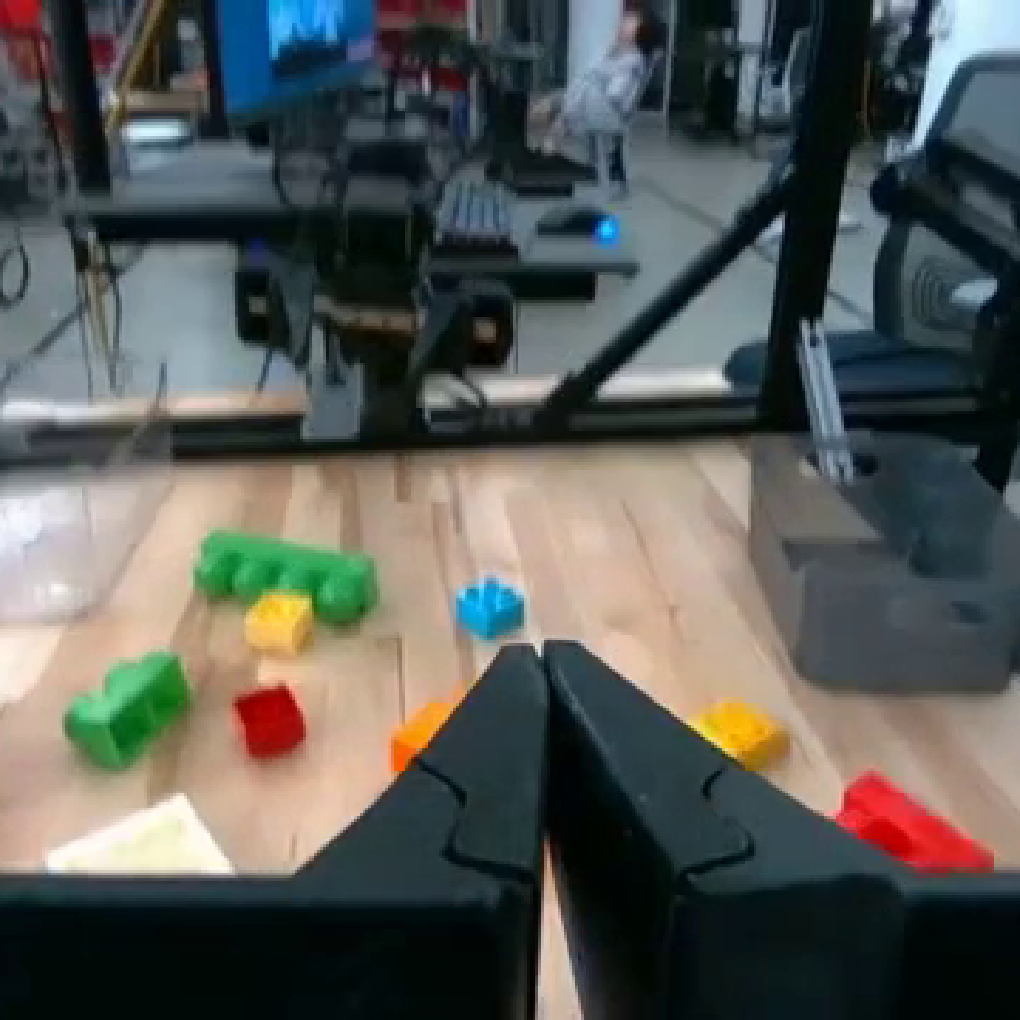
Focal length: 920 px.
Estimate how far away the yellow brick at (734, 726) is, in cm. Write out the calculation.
Real size ≈ 4.1 cm
Endpoints: (710, 710), (778, 756)
Apparent size = √((778 − 710)² + (756 − 710)²) = 82 px
Distance from the camera = focal length × real size / apparent size = 920 × 4.1 / 82 = 46.0 cm
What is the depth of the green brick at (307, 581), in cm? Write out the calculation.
Real size ≈ 12.7 cm
Endpoints: (200, 561), (378, 595)
Apparent size = √((378 − 200)² + (595 − 561)²) = 181 px
Distance from the camera = focal length × real size / apparent size = 920 × 12.7 / 181 = 64.6 cm
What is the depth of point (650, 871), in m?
0.06
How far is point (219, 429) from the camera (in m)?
0.84
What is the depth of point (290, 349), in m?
0.60
